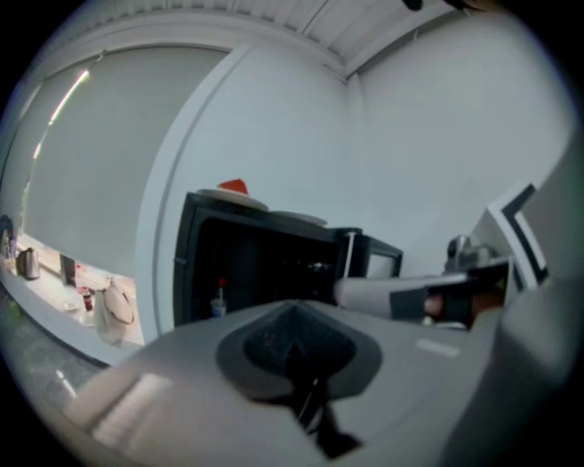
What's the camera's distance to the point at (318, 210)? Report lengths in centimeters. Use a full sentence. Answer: The distance between the lens and the point at (318, 210) is 73.9 cm.
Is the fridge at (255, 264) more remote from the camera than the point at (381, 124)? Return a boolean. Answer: False
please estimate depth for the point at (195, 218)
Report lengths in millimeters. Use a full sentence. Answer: The point at (195, 218) is at a depth of 191 mm.
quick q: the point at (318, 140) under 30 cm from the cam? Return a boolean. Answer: False
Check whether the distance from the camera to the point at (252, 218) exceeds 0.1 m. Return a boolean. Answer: True
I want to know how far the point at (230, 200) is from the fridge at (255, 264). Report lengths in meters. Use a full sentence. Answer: Taking depth into account, the point at (230, 200) and the fridge at (255, 264) are 0.377 m apart.
